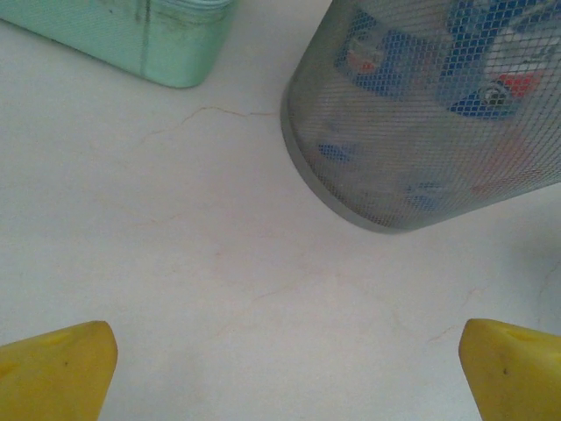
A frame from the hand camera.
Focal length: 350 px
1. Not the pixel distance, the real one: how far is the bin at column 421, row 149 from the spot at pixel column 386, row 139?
2.3 centimetres
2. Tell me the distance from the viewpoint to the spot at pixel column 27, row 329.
19.4 centimetres
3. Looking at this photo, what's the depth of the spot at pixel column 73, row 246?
21.9 centimetres
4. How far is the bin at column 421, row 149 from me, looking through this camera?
22.4 centimetres
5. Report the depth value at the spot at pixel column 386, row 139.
23.1 centimetres
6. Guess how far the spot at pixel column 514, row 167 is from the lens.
21.1 centimetres
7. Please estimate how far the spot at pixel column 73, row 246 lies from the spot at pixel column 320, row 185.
19.4 centimetres
